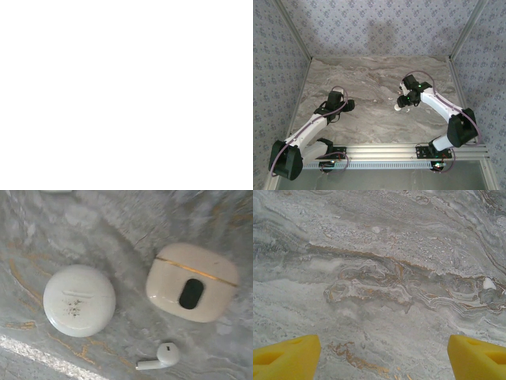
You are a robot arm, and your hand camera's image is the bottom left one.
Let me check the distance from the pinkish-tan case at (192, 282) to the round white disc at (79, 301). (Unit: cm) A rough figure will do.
approximately 7 cm
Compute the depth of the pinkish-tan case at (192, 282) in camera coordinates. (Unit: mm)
approximately 149 mm
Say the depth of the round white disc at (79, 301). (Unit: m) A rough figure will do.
approximately 0.16 m
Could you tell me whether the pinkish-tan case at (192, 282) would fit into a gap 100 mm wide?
yes
